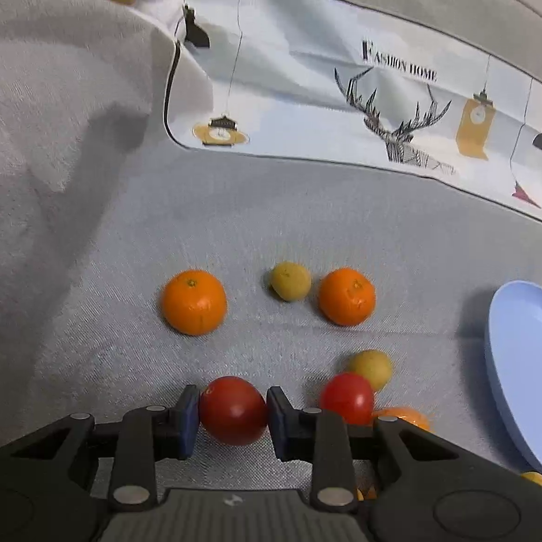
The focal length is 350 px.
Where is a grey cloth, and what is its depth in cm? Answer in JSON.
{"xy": [36, 203], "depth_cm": 12.9}
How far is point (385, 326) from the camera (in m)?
0.231
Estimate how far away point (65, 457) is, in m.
0.069
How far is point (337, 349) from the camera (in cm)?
21.6
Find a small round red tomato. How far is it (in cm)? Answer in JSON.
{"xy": [233, 413], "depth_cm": 13.4}
